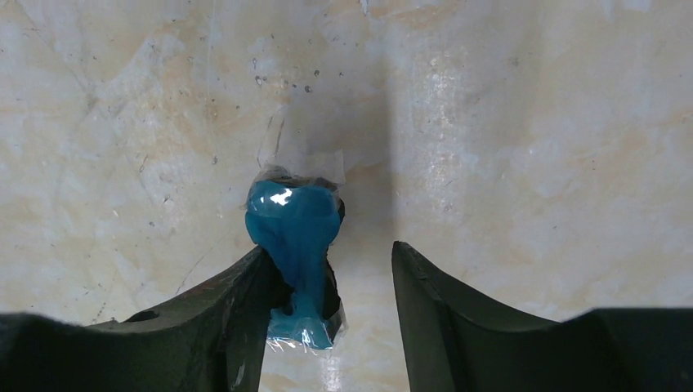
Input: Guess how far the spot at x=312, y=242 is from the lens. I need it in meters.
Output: ~0.131m
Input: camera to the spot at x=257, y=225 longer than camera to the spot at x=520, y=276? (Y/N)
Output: N
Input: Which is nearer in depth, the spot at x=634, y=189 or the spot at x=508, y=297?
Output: the spot at x=634, y=189
